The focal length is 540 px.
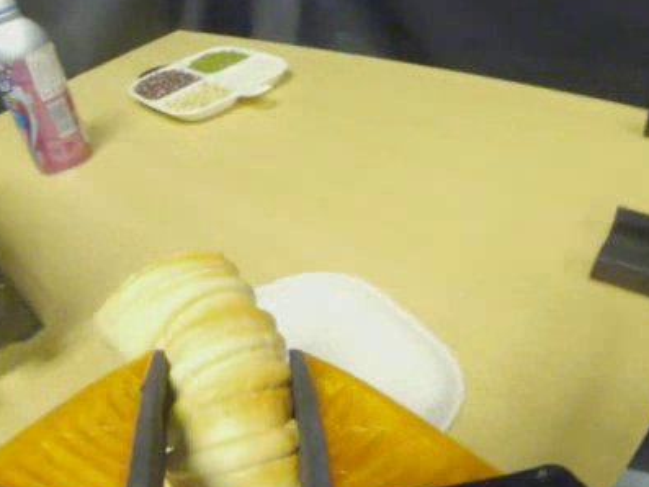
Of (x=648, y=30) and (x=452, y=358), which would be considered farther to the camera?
(x=648, y=30)

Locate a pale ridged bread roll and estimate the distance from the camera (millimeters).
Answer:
(208, 375), 133 millimeters

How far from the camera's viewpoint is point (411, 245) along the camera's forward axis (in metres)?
0.34

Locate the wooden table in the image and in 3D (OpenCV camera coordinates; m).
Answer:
(486,195), at (0.113, -0.034, 0.359)

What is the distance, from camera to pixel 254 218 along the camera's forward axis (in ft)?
1.24

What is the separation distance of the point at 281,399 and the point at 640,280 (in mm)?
226

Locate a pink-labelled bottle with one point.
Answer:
(36, 89)

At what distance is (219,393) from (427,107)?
1.289 ft

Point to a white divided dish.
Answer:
[213,79]

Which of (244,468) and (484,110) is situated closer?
(244,468)

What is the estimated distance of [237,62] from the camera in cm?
57.2

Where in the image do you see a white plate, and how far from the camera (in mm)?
(380, 342), 274 mm

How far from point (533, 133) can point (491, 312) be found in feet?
0.65

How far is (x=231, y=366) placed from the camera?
5.31 inches

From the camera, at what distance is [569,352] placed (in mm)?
255

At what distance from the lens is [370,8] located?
92.7 cm

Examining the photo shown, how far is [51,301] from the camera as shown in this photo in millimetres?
338

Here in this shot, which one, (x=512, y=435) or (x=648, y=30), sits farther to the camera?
(x=648, y=30)

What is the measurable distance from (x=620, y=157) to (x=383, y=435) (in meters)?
0.35

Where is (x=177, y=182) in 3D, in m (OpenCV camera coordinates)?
(-0.121, -0.056, 0.426)

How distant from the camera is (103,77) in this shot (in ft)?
2.12

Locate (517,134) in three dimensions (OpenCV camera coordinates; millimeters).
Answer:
(157, -93, 404)
